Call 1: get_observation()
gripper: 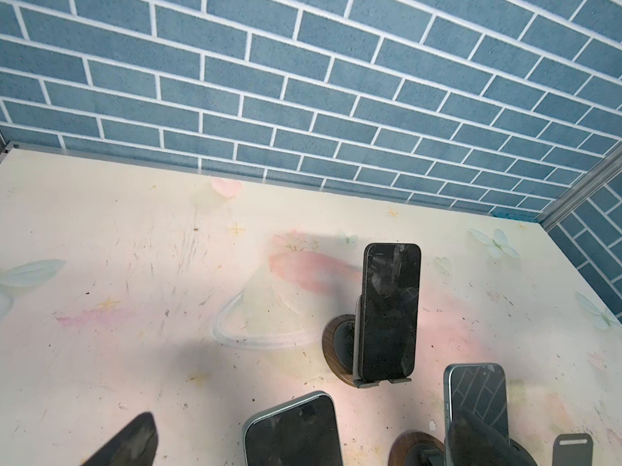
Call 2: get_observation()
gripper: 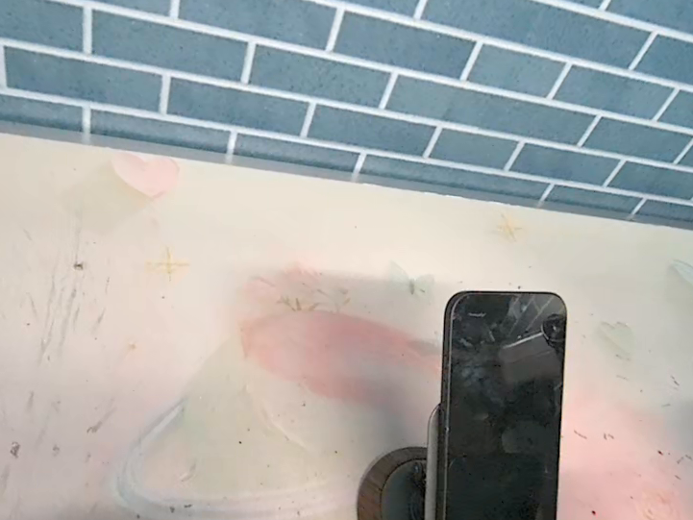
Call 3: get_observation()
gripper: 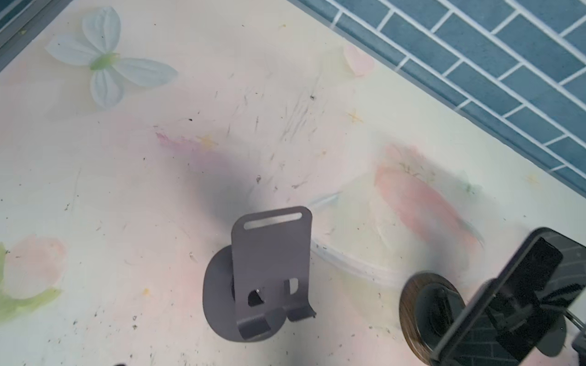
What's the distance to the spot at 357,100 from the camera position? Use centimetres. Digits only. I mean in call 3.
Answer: 43.8
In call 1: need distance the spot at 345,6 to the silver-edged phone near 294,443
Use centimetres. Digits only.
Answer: 49.1
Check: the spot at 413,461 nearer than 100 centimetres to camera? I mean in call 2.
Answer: Yep.
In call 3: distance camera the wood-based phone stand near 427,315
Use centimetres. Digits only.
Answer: 34.1
